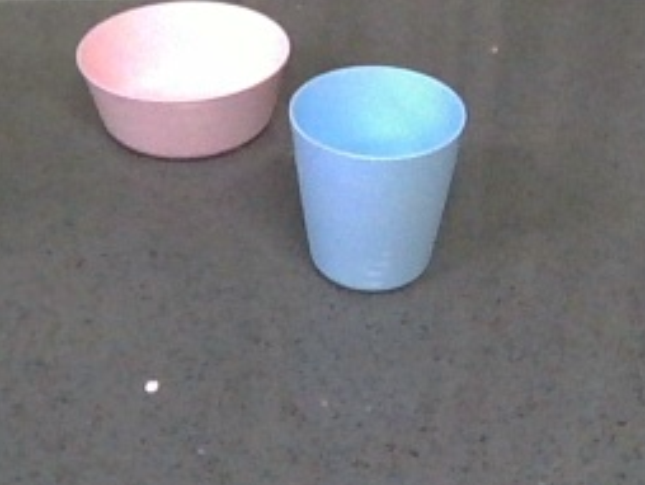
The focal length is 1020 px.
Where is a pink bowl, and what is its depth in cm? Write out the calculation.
Pixel: (181, 74)
Edge pixels: (85, 78), (280, 78)
Apparent size = 280 − 85 = 195 px
Actual size ≈ 11.4 cm
Distance = focal length × actual size / apparent size = 1020 × 11.4 / 195 = 59.6 cm
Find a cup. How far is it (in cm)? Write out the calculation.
Pixel: (377, 130)
Edge pixels: (378, 67), (378, 290)
Apparent size = 290 − 67 = 223 px
Actual size ≈ 10.5 cm
Distance = focal length × actual size / apparent size = 1020 × 10.5 / 223 = 48.0 cm
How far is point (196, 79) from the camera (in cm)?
63.0
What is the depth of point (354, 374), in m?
0.425
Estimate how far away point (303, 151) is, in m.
0.441
